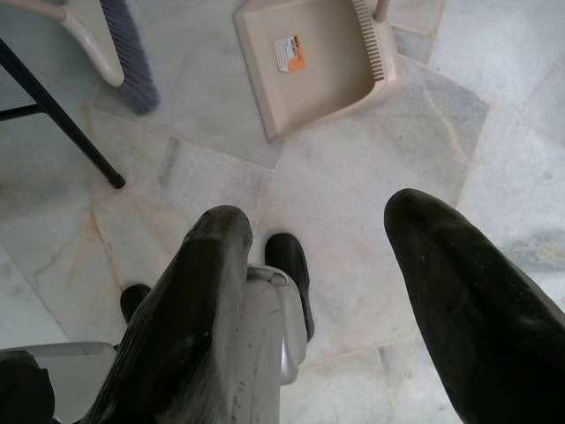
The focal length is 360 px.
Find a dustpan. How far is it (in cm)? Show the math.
Pixel: (313, 65)
Opposite edges: (249, 73), (392, 32)
Apparent size = √((392 - 249)² + (73 - 32)²) = 149 px
Actual size ≈ 24.7 cm
Depth = focal length · actual size / apparent size = 360 · 24.7 / 149 = 59.7 cm
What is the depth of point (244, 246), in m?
0.090
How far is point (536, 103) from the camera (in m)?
0.616
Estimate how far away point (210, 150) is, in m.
0.645
